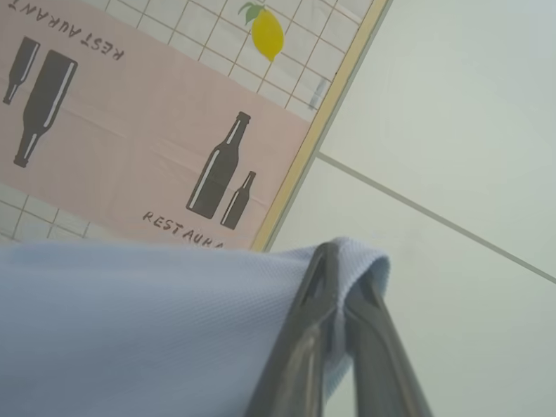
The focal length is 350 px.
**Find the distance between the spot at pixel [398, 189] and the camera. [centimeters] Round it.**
72

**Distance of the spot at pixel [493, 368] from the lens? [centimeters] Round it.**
85

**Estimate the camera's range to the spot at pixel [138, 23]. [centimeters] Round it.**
56

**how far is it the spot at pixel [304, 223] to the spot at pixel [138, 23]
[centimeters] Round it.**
42

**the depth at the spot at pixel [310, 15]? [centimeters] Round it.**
56

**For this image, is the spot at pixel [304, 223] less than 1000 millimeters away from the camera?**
yes

